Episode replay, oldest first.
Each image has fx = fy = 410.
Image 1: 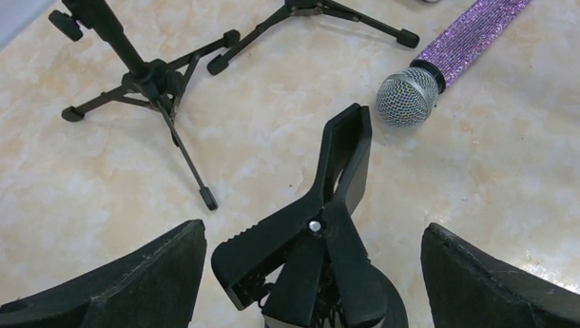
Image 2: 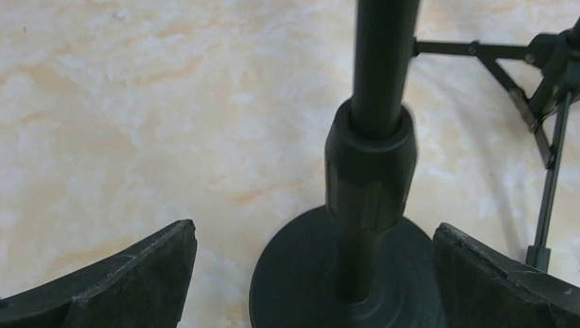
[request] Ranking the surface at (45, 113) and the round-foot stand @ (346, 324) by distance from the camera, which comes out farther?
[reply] the surface at (45, 113)
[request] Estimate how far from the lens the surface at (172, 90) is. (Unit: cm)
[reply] about 32.0cm
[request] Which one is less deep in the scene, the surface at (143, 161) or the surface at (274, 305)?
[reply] the surface at (274, 305)
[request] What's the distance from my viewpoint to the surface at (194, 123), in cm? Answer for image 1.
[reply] about 41.6cm
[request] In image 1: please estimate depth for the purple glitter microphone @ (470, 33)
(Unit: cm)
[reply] about 37.1cm
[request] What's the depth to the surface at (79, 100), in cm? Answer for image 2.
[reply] about 32.3cm
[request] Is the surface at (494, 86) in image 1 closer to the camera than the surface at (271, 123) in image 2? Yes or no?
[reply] no
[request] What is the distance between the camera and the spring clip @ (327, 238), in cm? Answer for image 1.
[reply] about 11.8cm
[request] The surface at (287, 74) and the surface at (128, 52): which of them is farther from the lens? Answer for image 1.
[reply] the surface at (287, 74)
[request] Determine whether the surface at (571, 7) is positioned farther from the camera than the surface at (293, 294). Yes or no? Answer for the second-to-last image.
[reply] yes
